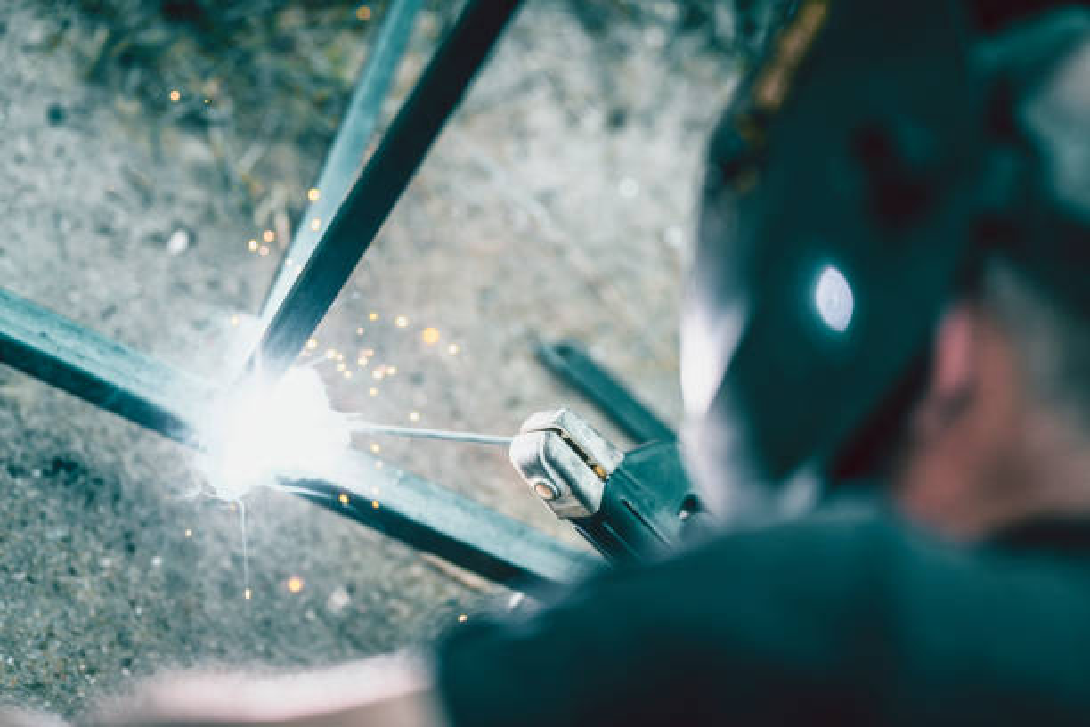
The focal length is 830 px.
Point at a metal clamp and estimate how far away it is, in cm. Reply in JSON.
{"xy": [565, 462], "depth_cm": 41.2}
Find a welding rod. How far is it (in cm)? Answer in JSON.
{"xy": [431, 433], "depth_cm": 46.4}
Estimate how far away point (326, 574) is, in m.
0.564
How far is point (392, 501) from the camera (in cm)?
46.6
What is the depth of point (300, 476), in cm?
46.3
